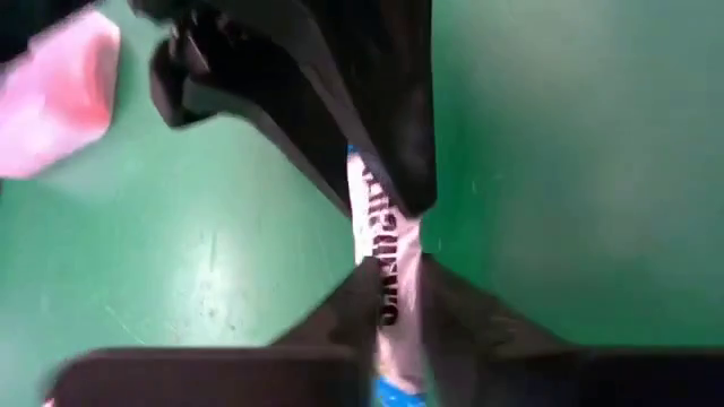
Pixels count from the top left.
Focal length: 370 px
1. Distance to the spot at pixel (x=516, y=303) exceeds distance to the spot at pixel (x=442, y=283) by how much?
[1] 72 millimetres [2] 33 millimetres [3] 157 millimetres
[2] 33 millimetres
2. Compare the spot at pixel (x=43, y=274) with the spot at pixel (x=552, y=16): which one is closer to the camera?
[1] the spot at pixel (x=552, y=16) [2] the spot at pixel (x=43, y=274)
[1] the spot at pixel (x=552, y=16)
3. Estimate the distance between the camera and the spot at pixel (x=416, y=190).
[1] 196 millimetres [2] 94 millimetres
[2] 94 millimetres
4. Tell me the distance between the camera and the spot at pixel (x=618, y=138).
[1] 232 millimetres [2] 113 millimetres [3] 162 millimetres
[2] 113 millimetres
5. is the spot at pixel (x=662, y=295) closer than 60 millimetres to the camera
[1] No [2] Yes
[1] No
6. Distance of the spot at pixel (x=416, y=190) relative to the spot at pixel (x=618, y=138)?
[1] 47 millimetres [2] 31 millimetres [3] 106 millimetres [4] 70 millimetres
[4] 70 millimetres
